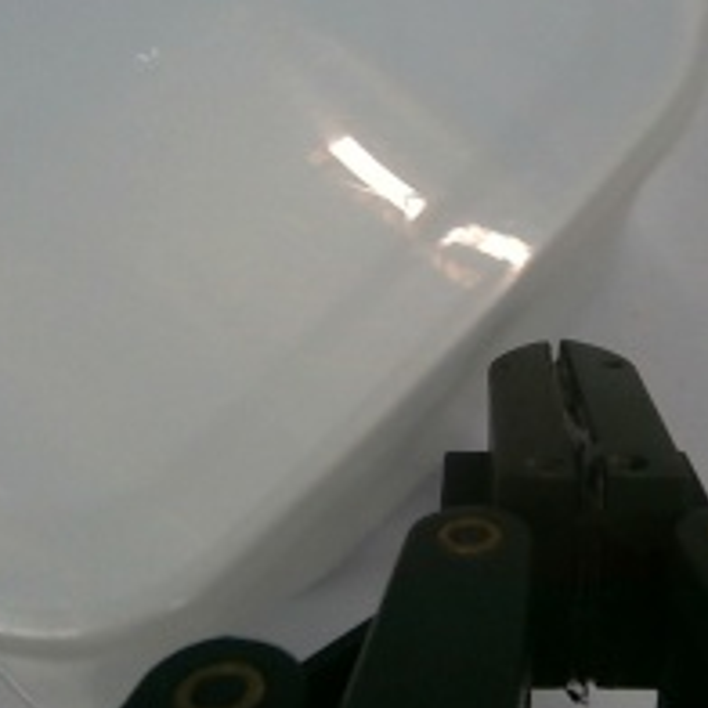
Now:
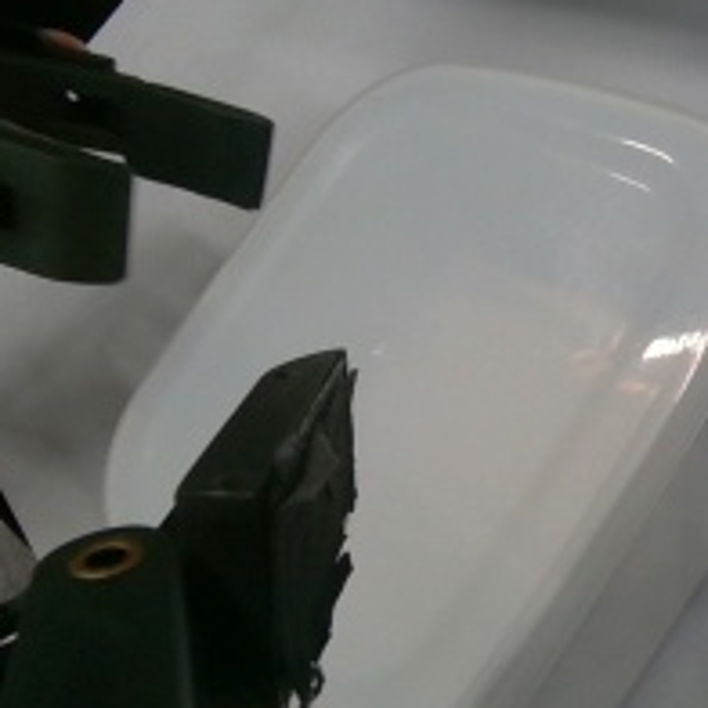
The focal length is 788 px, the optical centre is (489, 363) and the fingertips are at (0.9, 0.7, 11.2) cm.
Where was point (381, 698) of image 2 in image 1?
[89, 530]
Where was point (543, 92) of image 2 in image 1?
out of view
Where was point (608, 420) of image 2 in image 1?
[413, 288]
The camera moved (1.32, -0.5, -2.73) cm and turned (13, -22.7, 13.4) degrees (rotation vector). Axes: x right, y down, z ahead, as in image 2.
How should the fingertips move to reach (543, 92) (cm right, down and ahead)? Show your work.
Match in image 1: out of view, so can't triangulate
Estimated depth: about 15.0 cm
Right of the camera = (x - centre x) * depth / focal length = (543 - 489) * 15.0 / 788 = 1.0 cm
Down from the camera = (y - centre y) * depth / focal length = (92 - 363) * 15.0 / 788 = -5.2 cm
Offset = (right, down, depth) - fingertips = (1.0, -5.2, 15.0) - (0.9, 0.7, 11.2) = (0.1, -5.9, 3.8) cm
Is that point where the fingertips would close? no
